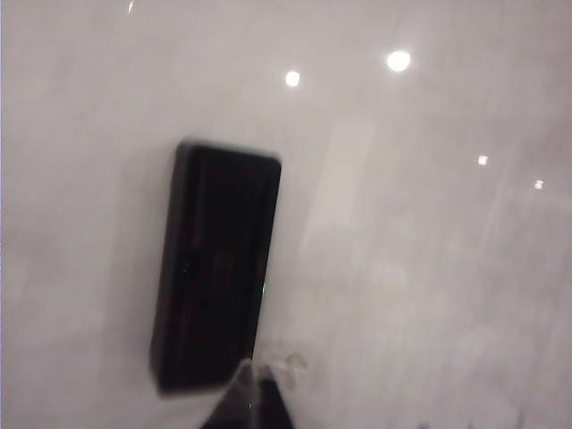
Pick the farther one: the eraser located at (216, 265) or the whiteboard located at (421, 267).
whiteboard
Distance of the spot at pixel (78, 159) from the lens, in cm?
19.2
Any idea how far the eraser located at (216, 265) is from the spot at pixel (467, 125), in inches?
8.1
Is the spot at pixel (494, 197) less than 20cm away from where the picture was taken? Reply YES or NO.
NO
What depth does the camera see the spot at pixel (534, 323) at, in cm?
36.9
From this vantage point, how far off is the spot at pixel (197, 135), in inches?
8.4
